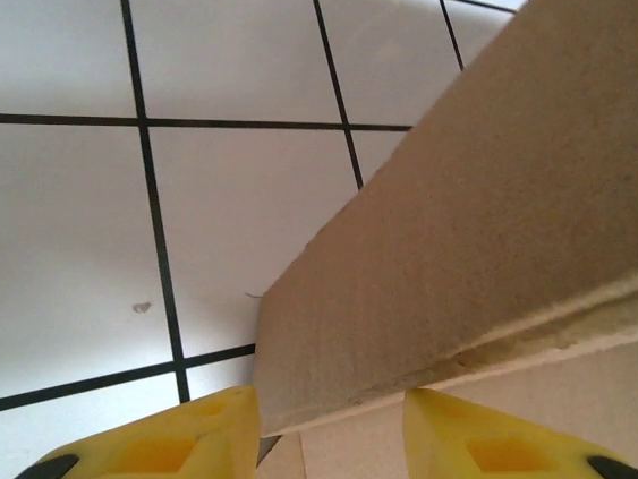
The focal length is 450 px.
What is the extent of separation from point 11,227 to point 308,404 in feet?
0.396

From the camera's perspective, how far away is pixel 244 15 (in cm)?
22.5

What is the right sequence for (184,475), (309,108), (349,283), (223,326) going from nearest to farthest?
(184,475), (349,283), (223,326), (309,108)

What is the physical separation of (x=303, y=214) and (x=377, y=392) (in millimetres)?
124

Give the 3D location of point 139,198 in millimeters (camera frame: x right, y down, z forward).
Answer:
(-71, -16, 178)

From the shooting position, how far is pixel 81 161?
172 millimetres

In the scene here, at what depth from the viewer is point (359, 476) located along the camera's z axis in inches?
7.30

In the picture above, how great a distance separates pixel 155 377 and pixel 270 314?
0.155 feet

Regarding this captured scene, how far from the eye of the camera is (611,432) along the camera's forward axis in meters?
0.258

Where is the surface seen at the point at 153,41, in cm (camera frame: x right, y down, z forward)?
(-7.3, -8.8, 20.0)

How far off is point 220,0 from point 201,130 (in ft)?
0.242

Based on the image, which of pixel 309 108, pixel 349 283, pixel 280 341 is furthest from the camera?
pixel 309 108

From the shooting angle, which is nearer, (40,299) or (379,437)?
(40,299)

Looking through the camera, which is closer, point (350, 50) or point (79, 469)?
point (79, 469)

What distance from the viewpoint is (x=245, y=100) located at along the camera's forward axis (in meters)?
0.212

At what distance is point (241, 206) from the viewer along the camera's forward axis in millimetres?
196

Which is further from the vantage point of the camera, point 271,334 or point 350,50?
point 350,50

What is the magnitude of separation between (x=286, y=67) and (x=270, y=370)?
0.493 ft

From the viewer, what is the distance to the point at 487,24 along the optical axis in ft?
1.036

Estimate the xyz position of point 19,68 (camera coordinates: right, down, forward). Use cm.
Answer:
(-11.4, -6.5, 17.2)

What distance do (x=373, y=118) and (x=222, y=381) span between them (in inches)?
6.11

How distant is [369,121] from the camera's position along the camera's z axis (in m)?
0.242

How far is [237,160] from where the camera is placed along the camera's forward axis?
0.661 ft
